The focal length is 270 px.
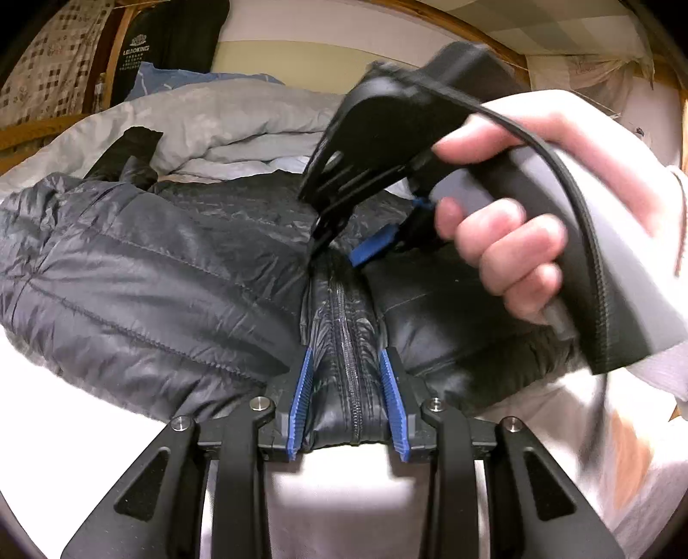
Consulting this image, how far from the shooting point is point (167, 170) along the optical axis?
19.00 inches

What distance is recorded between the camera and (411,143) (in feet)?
0.30

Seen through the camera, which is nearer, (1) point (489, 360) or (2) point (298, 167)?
(1) point (489, 360)

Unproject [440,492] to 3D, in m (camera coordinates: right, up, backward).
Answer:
(0.022, -0.046, -0.042)

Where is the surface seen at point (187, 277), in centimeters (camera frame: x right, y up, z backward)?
(-7.7, 0.4, -11.6)

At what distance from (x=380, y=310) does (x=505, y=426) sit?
8.6cm

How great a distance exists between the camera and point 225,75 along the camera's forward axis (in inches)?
28.41

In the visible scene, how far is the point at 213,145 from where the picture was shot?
1.702 ft

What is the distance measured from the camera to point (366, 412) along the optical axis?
94 mm

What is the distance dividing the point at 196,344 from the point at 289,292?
0.06 m

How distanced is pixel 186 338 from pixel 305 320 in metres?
0.06

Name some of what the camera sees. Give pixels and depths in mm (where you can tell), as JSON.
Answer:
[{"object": "bed", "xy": [336, 508]}, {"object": "rumpled grey duvet", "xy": [224, 125], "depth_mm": 506}, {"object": "zipper", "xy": [346, 344], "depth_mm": 117}]

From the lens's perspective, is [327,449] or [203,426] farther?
[327,449]

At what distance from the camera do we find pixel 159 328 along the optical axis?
9.4 cm

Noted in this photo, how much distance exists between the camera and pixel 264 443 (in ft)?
0.20

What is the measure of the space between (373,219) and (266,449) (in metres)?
0.27

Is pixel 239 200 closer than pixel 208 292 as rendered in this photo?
No

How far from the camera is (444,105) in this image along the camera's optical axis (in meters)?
0.07
